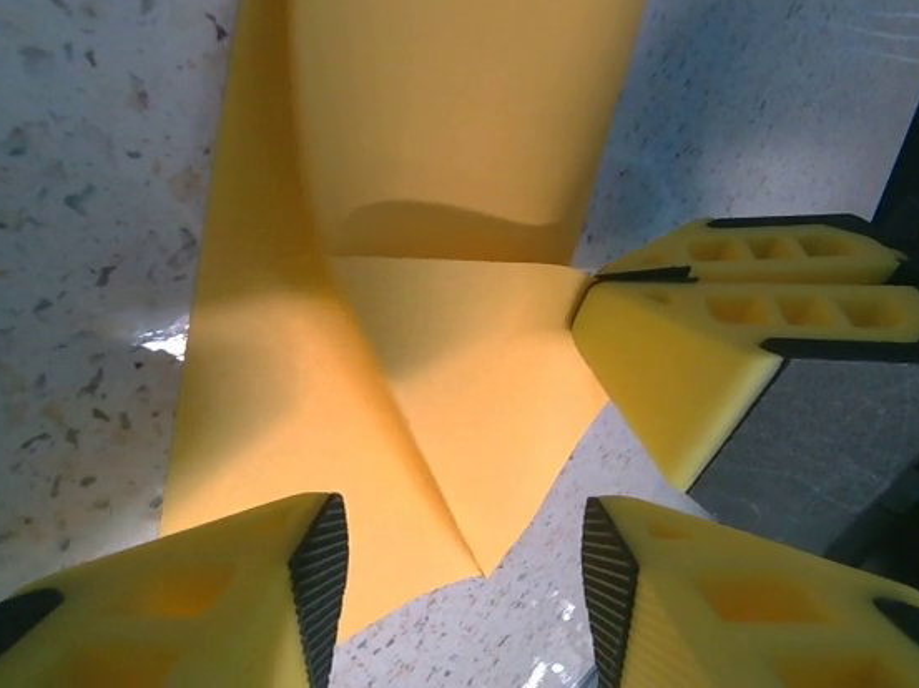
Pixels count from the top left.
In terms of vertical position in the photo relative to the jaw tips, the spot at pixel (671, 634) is further down.
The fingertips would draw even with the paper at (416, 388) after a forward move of 0.033 metres.
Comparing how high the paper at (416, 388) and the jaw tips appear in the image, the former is higher.
